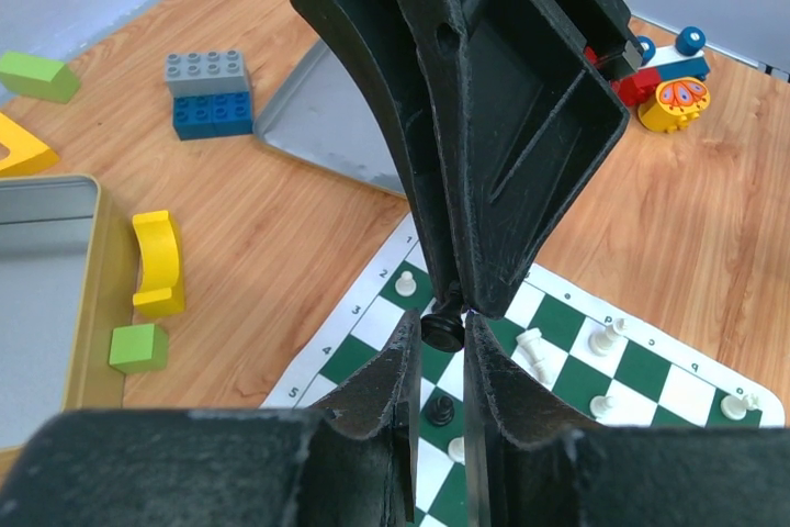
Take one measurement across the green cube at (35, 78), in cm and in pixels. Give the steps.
Actual size ≈ 3.5 cm
Opposite edges: (31, 97), (40, 57)
Size in the image = √((40 - 31)² + (97 - 57)²) = 41 px
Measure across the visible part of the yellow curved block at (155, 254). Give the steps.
Actual size ≈ 7.9 cm
Opposite edges: (152, 212), (160, 316)
Size in the image = √((160 - 152)² + (316 - 212)²) = 104 px
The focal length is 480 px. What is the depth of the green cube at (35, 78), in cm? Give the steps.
Distance from the camera = focal length · actual size / size in the image = 480 · 3.5 / 41 = 41.0 cm
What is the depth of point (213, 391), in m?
0.320
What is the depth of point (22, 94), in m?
0.415
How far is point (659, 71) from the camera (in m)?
0.478
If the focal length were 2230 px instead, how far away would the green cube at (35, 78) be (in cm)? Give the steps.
Distance from the camera = focal length · actual size / size in the image = 2230 · 3.5 / 41 = 190.4 cm
